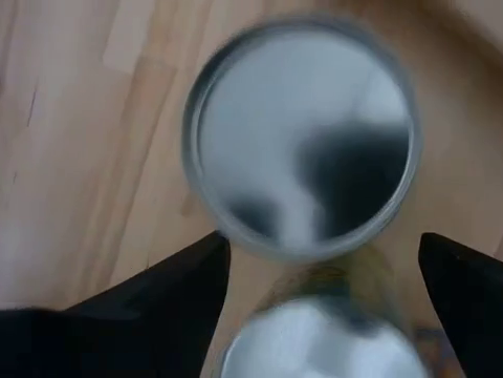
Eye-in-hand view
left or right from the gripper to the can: left
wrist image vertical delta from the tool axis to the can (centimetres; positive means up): +4
